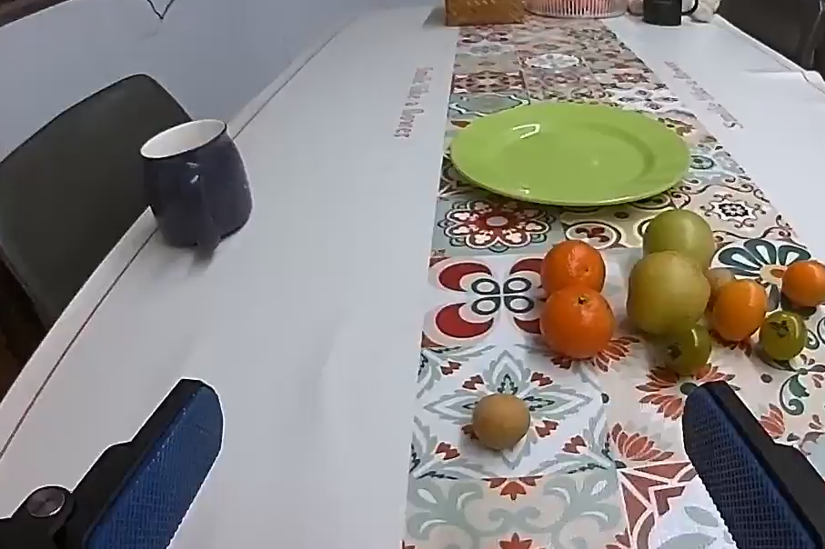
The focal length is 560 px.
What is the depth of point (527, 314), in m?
0.340
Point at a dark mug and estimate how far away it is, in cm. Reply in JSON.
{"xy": [197, 193], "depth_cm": 38.8}
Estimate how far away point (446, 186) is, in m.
0.490
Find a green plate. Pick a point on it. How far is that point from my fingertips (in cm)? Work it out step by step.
Where the fingertips would meet: at (451, 372), depth ≈ 13.1 cm
Green plate: at (551, 152), depth ≈ 52.3 cm
Ahead = object depth - fingertip depth = 52.3 - 13.1 = 39.2 cm
Right of the fingertips ≈ 9.5 cm
Down from the fingertips ≈ -10.5 cm
Straight-line distance = sqrt(ahead^2 + right^2 + down^2) = sqrt(39.2^2 + 9.5^2 + (-10.5)^2) = 41.7 cm
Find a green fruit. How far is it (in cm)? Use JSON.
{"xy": [668, 295], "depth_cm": 28.8}
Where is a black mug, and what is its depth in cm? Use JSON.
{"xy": [663, 8], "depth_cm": 101.1}
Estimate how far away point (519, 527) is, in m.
0.218
